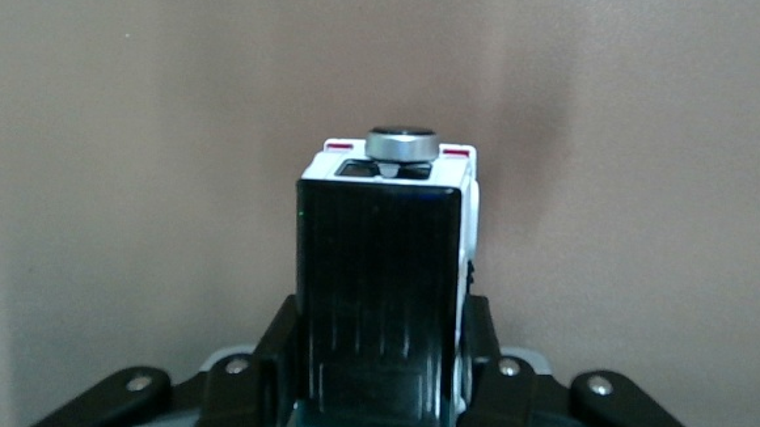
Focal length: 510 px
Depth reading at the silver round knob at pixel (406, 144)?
5.3 inches
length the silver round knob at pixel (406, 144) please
0.8 inches
